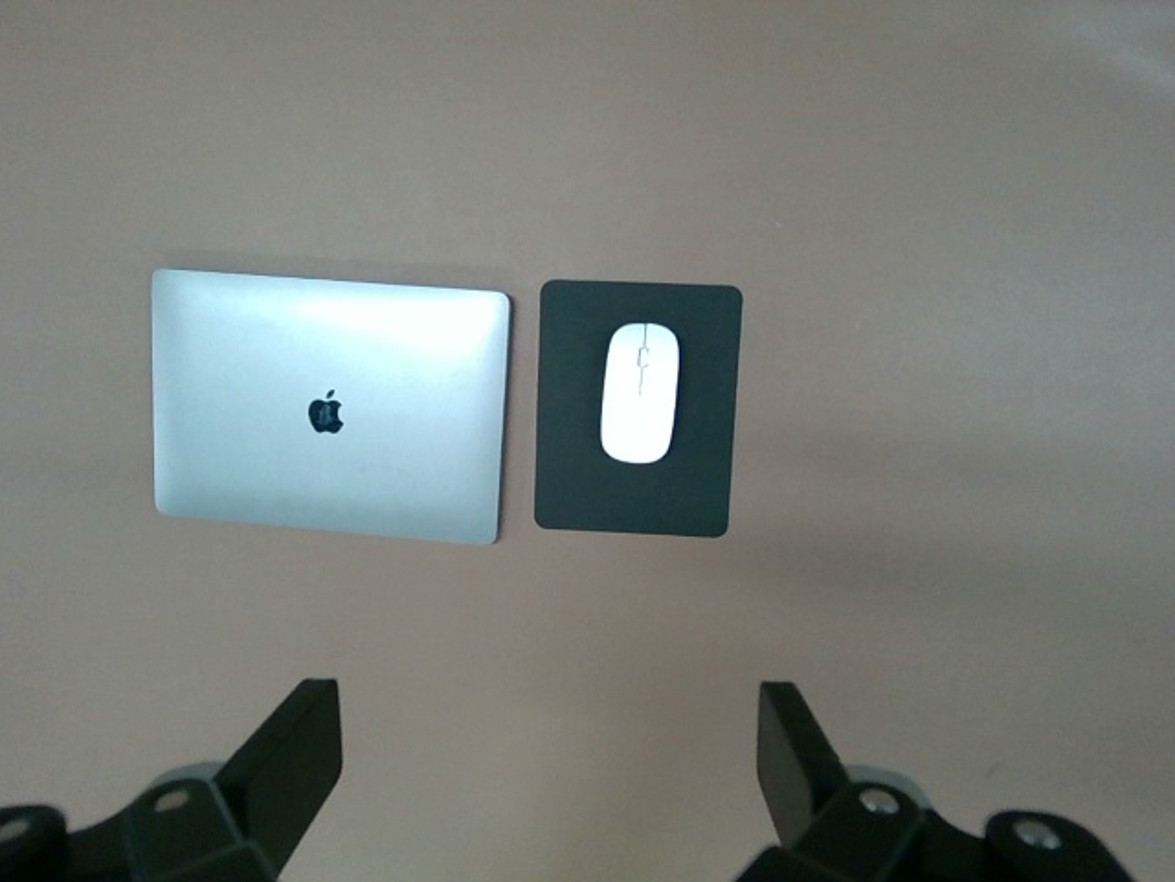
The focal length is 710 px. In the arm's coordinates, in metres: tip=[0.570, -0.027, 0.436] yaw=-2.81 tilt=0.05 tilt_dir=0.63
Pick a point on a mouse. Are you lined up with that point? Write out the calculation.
Mouse: pixel (637, 408)
Going straight down, the gripper lands at: (609, 468)
Gap right in the image ≈ 0.024 m
Gap up in the image ≈ 0.051 m
Image right, in the arm's axes = (cos(yaw), sin(yaw)) = (cos(-2.81), sin(-2.81)) = (-0.946, -0.326)
Image up, in the arm's axes = (-sin(yaw), cos(yaw)) = (0.326, -0.946)
Move = gap right · image right + gap up · image up = 0.024 · (-0.946, -0.326) + 0.051 · (0.326, -0.946) = (-0.006, -0.056) m
Target = tip + move = (0.570, -0.027) + (-0.006, -0.056) = (0.564, -0.083) m
Distance to move = √((-0.006)² + (-0.056)²) = 0.056 m
Lined up (within 0.02 m)? 0.056 ≥ 0.02, so no
